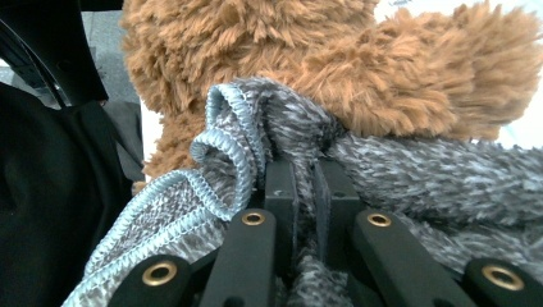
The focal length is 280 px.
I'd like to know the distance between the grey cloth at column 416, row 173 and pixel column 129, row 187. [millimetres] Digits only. 326
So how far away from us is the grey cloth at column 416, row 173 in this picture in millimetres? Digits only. 90
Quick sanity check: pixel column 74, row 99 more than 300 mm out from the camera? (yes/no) Yes.
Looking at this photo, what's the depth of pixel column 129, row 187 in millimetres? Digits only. 331
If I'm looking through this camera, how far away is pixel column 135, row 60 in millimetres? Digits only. 160
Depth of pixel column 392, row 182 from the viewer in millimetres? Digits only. 92
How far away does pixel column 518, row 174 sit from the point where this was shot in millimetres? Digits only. 87
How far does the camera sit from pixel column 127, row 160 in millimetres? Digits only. 343
